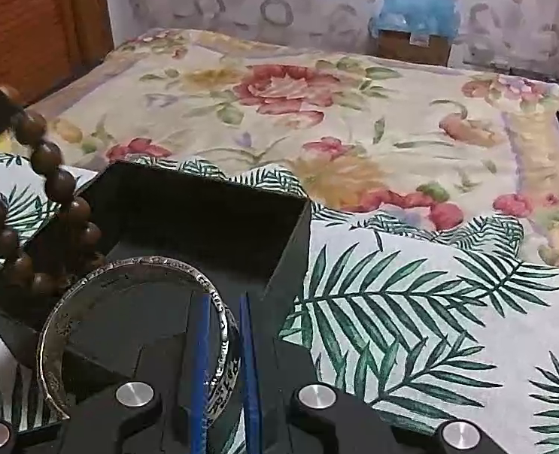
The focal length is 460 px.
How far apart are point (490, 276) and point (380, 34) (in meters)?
1.675

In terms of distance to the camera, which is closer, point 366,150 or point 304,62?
point 366,150

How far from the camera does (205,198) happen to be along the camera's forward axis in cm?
25.8

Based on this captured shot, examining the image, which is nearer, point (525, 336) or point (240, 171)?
point (525, 336)

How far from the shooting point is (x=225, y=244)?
0.880 feet

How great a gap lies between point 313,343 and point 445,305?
0.264 feet

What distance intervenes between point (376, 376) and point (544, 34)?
6.534 feet

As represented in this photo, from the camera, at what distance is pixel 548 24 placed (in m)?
1.599

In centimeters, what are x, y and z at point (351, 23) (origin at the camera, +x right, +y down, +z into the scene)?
(33.7, -88.8, 189.6)

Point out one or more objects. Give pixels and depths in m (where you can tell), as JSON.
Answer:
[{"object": "bracelet", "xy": [2, 225]}, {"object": "palm-leaf cloth", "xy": [454, 361], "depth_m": 0.227}, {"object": "open black box", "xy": [183, 210], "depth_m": 0.268}, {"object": "silver engraved bangle", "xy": [71, 317]}]

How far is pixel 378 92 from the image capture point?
1.121 metres

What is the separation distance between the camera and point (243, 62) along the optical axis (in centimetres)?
125.5

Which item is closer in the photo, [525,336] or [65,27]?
[525,336]

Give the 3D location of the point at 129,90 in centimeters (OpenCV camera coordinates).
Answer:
(-37.0, -33.8, 107.3)

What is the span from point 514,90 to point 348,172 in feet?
2.193

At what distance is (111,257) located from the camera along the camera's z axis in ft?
0.918

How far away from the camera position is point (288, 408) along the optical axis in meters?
0.082

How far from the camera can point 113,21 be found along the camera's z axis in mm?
2090
